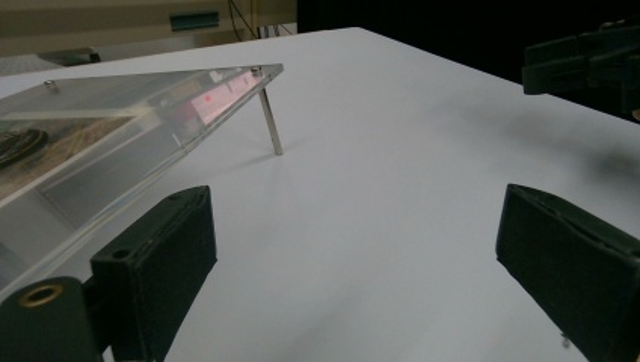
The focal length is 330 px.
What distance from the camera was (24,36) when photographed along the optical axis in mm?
1031

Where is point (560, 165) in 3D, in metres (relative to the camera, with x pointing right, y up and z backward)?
(0.220, 0.014, -0.294)

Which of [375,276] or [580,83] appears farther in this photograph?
[580,83]

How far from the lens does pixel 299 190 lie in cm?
23.3

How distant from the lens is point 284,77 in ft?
1.300

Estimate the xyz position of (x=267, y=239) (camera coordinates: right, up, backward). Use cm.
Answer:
(-3.0, -3.5, -19.6)

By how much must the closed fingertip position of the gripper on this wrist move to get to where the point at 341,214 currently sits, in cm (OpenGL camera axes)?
(0.5, -1.6, -10.5)

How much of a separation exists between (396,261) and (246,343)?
0.305 ft

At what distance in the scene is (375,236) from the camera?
20.5 cm

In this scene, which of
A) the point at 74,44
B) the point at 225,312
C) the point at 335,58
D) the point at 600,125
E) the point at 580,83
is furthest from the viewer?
the point at 74,44

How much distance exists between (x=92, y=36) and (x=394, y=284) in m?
1.399

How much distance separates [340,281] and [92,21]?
137.2 cm

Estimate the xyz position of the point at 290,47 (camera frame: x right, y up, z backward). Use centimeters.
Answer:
(-4.2, 20.1, -49.3)

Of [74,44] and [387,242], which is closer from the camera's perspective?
[387,242]

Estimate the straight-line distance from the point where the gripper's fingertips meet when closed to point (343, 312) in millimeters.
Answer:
78

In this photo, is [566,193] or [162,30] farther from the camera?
[162,30]

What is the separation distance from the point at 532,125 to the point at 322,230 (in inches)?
11.39

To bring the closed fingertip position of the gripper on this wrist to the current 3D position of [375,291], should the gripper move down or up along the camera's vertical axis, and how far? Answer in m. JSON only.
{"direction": "down", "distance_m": 0.053}

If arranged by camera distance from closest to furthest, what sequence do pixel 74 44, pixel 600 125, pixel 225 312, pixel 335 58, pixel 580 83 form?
pixel 225 312 < pixel 580 83 < pixel 600 125 < pixel 335 58 < pixel 74 44

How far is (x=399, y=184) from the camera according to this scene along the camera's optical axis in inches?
9.81

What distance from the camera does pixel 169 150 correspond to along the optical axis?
14.6cm

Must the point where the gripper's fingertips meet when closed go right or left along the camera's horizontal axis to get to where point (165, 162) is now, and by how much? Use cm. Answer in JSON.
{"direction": "left", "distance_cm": 7.6}

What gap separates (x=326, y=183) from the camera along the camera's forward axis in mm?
243

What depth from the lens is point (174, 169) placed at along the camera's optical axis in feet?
0.786

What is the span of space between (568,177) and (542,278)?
0.850 feet

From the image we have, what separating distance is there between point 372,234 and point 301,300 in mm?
64

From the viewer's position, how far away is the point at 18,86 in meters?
0.310
